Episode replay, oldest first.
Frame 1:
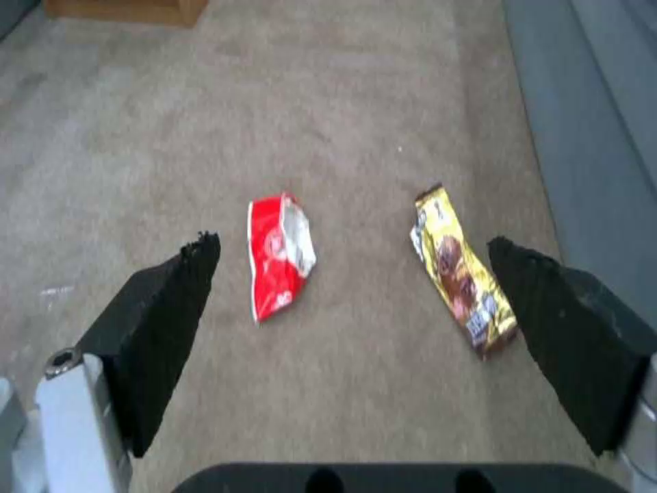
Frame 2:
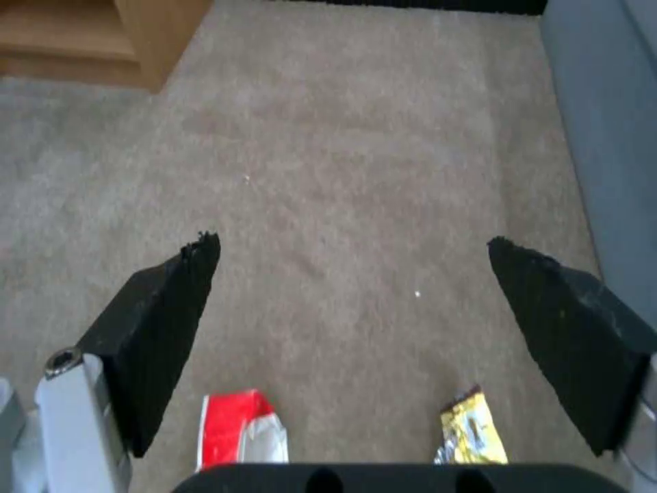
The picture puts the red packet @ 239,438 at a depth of thirty-three centimetres.
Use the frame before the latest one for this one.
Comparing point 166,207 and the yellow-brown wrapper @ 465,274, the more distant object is point 166,207.
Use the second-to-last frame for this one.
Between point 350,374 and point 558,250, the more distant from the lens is point 558,250.
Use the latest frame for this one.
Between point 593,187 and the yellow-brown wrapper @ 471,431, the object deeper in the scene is point 593,187.
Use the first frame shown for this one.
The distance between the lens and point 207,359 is forty-five centimetres.
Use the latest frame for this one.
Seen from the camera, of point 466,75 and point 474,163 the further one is point 466,75.
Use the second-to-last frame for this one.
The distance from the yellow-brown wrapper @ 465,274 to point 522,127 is thirty-three centimetres.
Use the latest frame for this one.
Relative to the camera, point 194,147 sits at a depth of sixty-two centimetres.
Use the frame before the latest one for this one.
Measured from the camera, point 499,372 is forty-three centimetres away.
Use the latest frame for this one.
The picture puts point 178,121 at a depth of sixty-six centimetres.
